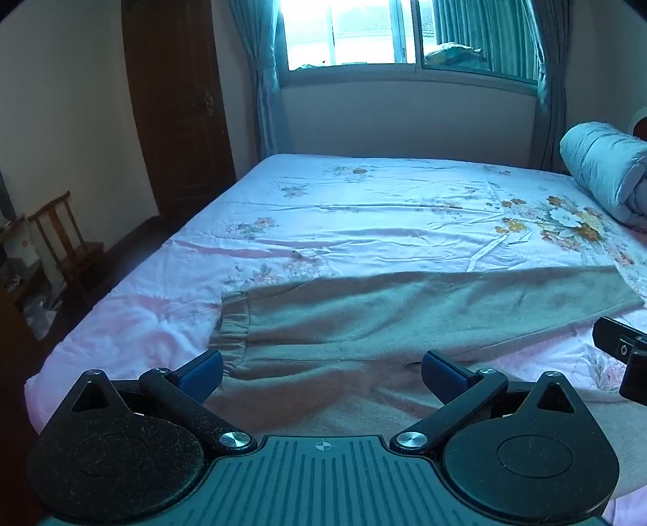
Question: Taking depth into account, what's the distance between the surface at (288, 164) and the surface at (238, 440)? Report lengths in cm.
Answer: About 133.1 centimeters

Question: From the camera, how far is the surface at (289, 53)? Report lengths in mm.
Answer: About 1525 millimeters

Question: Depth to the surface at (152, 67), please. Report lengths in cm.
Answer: About 154.1 centimeters

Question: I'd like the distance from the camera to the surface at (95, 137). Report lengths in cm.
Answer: About 151.4 centimeters

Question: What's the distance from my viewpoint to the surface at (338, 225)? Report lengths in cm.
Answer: About 74.1 centimeters

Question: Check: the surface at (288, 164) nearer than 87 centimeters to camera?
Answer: No

